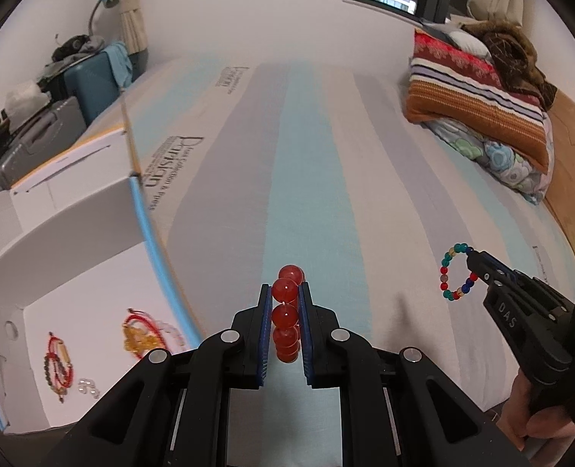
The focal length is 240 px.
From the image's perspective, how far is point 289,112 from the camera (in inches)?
25.25

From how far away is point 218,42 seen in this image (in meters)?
0.818

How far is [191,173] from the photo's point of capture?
0.427m

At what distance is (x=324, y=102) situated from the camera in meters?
0.718

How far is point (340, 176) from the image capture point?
46.9 centimetres

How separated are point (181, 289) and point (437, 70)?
1050 millimetres

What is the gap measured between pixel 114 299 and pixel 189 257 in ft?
0.434

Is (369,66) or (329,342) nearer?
(329,342)

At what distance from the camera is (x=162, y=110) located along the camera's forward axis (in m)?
0.606

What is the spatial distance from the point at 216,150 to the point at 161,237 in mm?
251

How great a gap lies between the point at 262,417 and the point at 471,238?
52.2cm

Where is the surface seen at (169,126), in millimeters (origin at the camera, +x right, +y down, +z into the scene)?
(-330, -303, 549)

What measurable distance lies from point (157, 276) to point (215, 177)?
8.66 inches

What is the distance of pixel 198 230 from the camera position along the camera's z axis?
13.49 inches

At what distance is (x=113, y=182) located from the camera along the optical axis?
0.730 ft

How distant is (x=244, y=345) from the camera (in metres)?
0.072

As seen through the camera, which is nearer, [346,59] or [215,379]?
[215,379]

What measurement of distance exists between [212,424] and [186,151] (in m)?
0.541

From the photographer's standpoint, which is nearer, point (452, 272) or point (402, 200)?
point (452, 272)

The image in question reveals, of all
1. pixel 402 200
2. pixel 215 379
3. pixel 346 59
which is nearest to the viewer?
pixel 215 379

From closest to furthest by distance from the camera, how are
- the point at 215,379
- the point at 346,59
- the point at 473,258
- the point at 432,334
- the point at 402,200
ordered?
the point at 215,379, the point at 473,258, the point at 432,334, the point at 402,200, the point at 346,59

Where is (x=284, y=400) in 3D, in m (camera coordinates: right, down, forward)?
(-0.002, 0.191, 0.219)

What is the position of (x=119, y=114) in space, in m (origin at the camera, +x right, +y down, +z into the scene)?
(-0.574, -0.412, 0.574)
